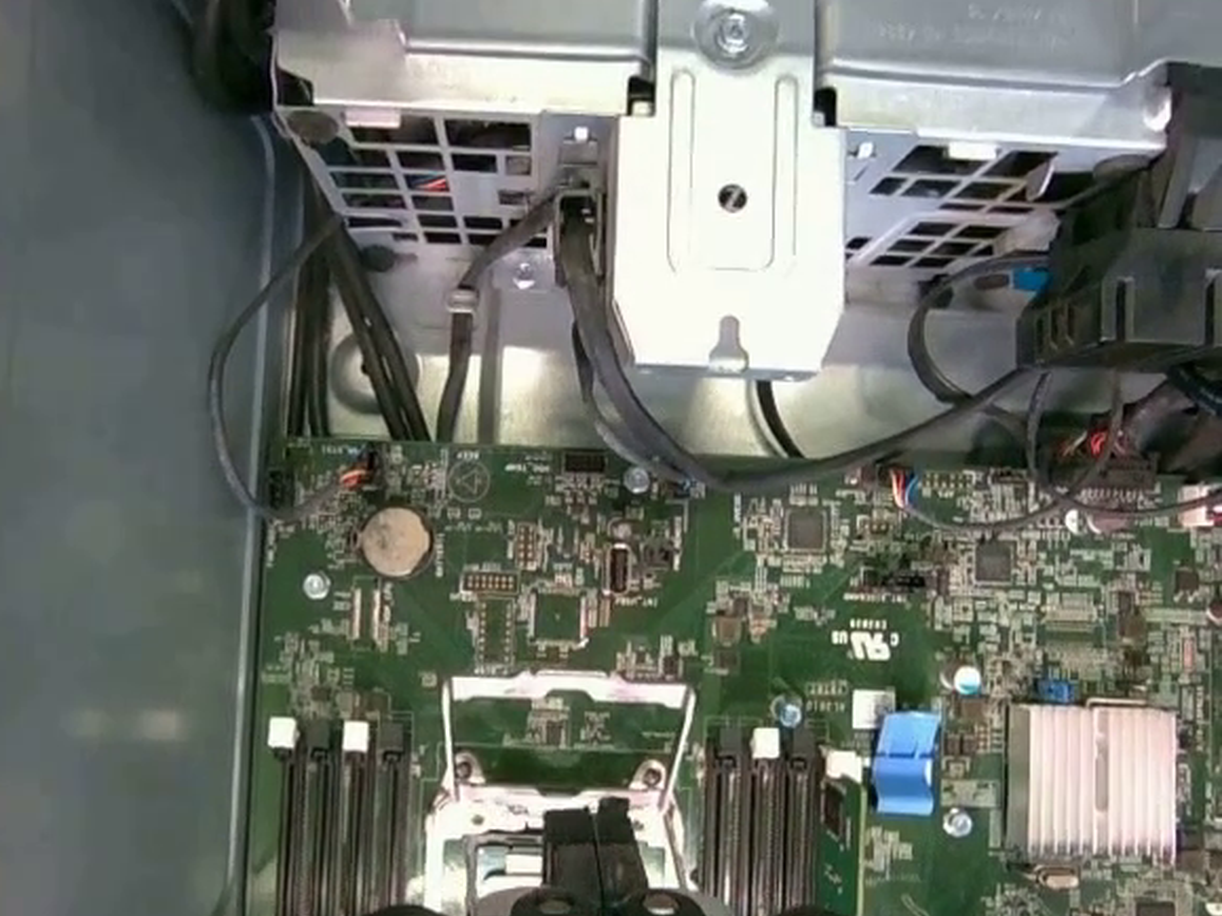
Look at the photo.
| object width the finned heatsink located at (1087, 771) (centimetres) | 4.7 |
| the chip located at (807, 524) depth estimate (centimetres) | 25.3 |
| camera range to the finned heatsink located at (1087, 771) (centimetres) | 24.1 |
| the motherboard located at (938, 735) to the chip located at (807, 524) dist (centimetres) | 7.5 |
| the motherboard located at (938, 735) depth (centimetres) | 25.0 |
